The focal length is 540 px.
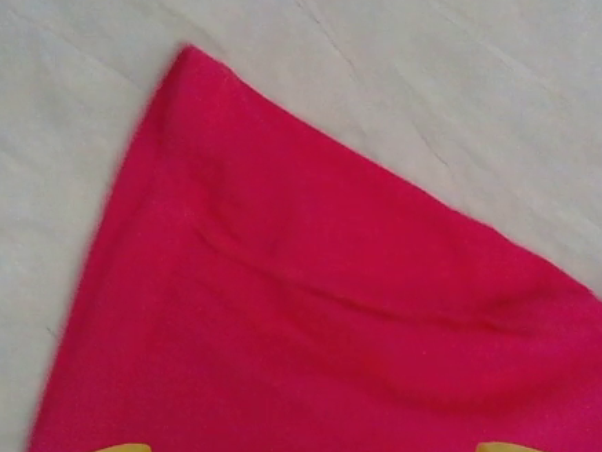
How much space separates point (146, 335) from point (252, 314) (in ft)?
0.14

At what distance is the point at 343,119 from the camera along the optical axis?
25.7cm

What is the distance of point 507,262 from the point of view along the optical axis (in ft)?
0.90

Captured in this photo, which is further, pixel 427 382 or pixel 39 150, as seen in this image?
pixel 427 382

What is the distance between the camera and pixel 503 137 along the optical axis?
286 millimetres

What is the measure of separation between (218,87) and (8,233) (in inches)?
4.05

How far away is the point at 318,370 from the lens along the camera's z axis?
0.23 meters

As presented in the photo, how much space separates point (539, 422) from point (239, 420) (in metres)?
0.16

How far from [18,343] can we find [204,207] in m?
0.09

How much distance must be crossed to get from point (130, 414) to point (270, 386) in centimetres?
5.8

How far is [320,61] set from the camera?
258 mm

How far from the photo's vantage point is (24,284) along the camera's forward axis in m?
0.20

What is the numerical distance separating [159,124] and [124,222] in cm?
4.3

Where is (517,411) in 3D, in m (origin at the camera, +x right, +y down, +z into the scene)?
(0.109, 0.093, 0.263)

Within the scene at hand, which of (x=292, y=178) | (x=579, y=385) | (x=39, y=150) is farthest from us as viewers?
(x=579, y=385)

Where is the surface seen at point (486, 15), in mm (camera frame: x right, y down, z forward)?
(99, -111, 293)

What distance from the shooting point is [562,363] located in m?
0.28

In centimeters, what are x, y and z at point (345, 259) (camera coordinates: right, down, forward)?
(2.0, 1.5, 24.5)

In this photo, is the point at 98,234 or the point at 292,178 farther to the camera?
the point at 292,178

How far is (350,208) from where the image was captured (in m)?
0.25

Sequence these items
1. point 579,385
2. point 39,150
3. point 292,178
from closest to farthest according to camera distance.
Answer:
point 39,150, point 292,178, point 579,385

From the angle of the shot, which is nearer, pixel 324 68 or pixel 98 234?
pixel 98 234

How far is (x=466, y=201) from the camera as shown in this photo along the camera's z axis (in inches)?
10.75
